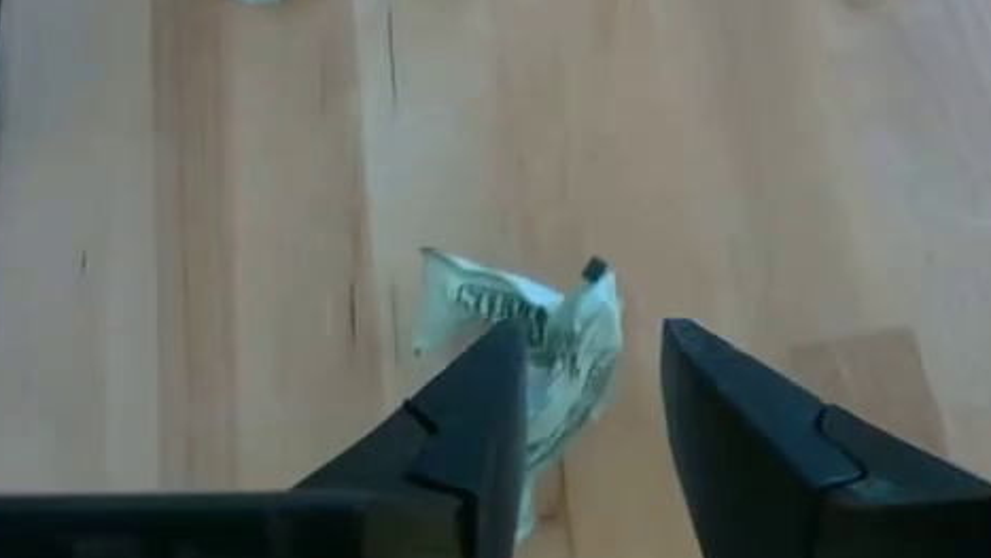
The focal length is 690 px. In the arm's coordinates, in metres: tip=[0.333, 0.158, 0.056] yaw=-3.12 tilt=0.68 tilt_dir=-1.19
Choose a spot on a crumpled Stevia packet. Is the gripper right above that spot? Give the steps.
Crumpled Stevia packet: pixel (578, 359)
Spot straight below the gripper: (661, 381)
Offset right in the image ≈ -0.017 m
Offset up in the image ≈ 0.004 m
Image right, in the arm's axes = (cos(yaw), sin(yaw)) = (cos(-3.12), sin(-3.12)) = (-1.000, -0.022)
Image up, in the arm's axes = (-sin(yaw), cos(yaw)) = (0.022, -1.000)
Move = offset right × image right + offset up × image up = -0.017 × (-1.000, -0.022) + 0.004 × (0.022, -1.000) = (0.017, -0.004) m
Goal = tip + move = (0.333, 0.158) + (0.017, -0.004) = (0.350, 0.154) m
Distance to move = √(0.017² + (-0.004)²) = 0.017 m
Lined up (within 0.02 m)? 0.017 < 0.02, so yes
